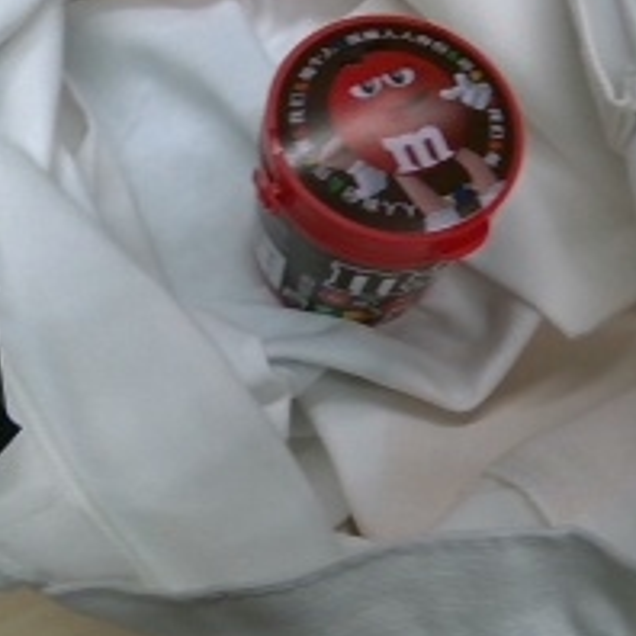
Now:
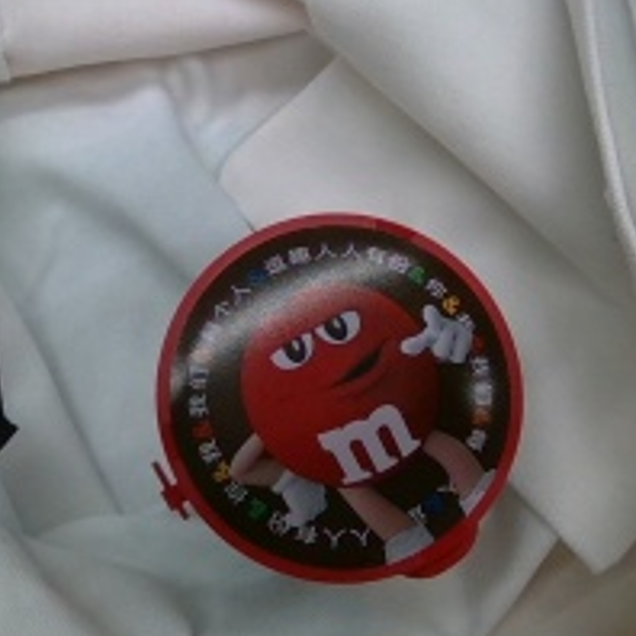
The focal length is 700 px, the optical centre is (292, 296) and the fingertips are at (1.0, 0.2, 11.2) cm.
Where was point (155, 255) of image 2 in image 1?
[224, 119]
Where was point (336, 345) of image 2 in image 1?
[396, 87]
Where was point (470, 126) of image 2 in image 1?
[481, 25]
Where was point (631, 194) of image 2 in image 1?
[600, 47]
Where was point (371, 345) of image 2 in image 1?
[420, 89]
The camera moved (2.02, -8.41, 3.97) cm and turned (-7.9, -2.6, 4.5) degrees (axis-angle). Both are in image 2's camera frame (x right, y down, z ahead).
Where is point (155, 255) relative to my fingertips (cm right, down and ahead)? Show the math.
Same point in image 1: (224, 119)
Lens distortion: small
With the camera's turn undone = (224, 119) rotated by (7.9, 2.6, -4.5) degrees = (235, 18)
Shift in y = 18 - 255 = -237 px
Pixels from centre = 18 - 296 = -278 px
Depth = (focal length * move down - pixels from centre * move ahead) / shift = (700 * (-8.41) - (-278) * 3.97) / (-237) = (-5887 - (-1103.66)) / (-237) = -4783.34 / (-237) = 20.2 cm
Right of the camera = (x - centre x) * depth / focal length = (155 - 292) * 20.2 / 700 = -4.0 cm
Down from the camera = (y - centre y) * depth / focal length = (255 - 296) * 20.2 / 700 = -1.2 cm
From the fingertips = (right, down, depth) - fingertips = (-4.0, -1.2, 20.2) - (1.0, 0.2, 11.2) = (-5.0, -1.4, 9.0) cm
Would closing now pinch that exact spot? no
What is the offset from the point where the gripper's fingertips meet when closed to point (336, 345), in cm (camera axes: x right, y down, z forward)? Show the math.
Same point in image 1: (396, 87)
Lens distortion: small
With the camera's turn undone = (396, 87) rotated by (7.9, 2.6, -4.5) degrees = (414, -35)
Shift in y = -35 - 345 = -380 px
Pixels from centre = -35 - 296 = -331 px
Depth = (focal length * move down - pixels from centre * move ahead) / shift = (700 * (-8.41) - (-331) * 3.97) / (-380) = (-5887 - (-1314.07)) / (-380) = -4572.93 / (-380) = 12.0 cm
Right of the camera = (x - centre x) * depth / focal length = (336 - 292) * 12.0 / 700 = 0.8 cm
Down from the camera = (y - centre y) * depth / focal length = (345 - 296) * 12.0 / 700 = 0.8 cm
From the fingertips = (right, down, depth) - fingertips = (0.8, 0.8, 12.0) - (1.0, 0.2, 11.2) = (-0.2, 0.6, 0.8) cm
Would closing now pinch that exact spot? maybe
